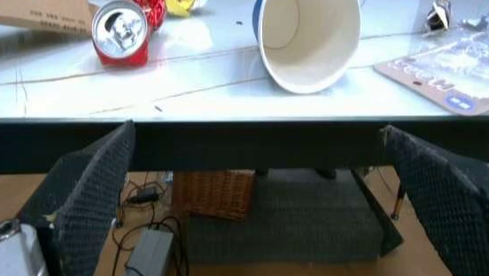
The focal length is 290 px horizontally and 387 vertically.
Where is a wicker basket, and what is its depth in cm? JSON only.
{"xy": [217, 193], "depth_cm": 108.4}
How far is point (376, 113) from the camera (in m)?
0.242
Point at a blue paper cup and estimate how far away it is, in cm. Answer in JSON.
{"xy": [310, 58], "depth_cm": 30.5}
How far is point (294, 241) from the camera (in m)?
1.109
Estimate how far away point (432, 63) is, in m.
0.327
